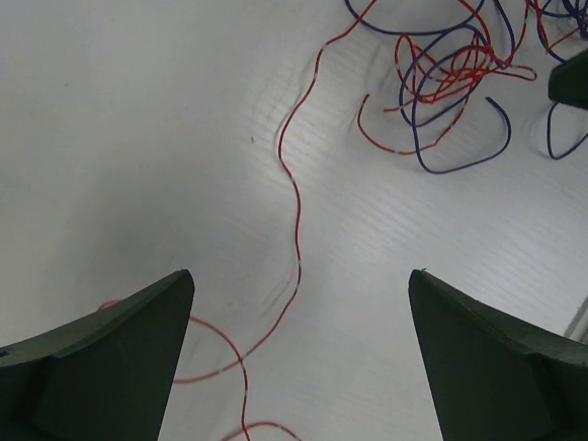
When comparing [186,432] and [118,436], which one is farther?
[186,432]

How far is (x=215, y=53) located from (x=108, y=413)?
0.19 m

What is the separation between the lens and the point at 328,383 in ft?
0.83

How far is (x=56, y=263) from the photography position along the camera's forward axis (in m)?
0.22

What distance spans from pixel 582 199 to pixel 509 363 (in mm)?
247

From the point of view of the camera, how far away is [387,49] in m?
0.23

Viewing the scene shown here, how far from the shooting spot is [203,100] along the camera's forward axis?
0.22 meters

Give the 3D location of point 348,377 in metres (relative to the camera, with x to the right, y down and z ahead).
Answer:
(0.036, 0.103, 0.254)

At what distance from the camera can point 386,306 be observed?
25.2 cm

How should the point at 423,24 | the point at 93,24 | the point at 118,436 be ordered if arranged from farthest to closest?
1. the point at 423,24
2. the point at 93,24
3. the point at 118,436

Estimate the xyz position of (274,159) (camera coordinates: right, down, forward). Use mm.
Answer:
(-11, -35, 229)

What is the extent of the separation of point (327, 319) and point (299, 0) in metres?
0.18

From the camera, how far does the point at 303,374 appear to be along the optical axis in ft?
0.82

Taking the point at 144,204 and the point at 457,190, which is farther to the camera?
the point at 457,190

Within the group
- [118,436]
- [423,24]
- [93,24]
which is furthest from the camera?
[423,24]

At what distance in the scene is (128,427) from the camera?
9.6 centimetres

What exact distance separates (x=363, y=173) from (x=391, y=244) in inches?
1.88

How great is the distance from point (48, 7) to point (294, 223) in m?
0.17

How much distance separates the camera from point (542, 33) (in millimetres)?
243

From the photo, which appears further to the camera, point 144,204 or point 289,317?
point 289,317

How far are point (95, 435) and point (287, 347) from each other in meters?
0.17

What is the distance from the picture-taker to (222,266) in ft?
0.76

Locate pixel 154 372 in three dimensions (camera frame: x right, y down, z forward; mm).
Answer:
(-40, 44, 113)
